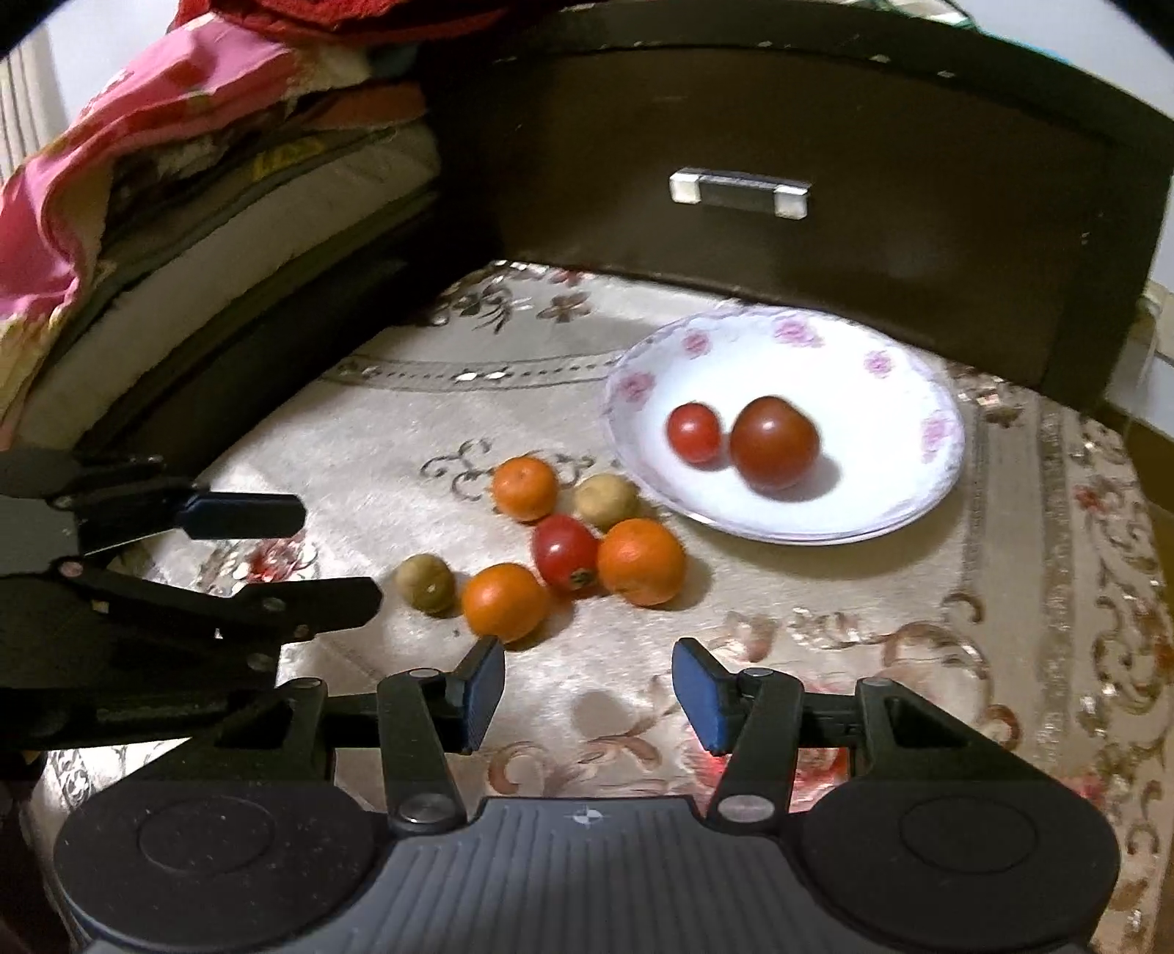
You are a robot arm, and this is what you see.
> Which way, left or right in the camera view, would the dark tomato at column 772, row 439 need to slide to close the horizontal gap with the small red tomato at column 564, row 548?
left
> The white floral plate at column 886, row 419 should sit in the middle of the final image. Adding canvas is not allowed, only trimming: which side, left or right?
left
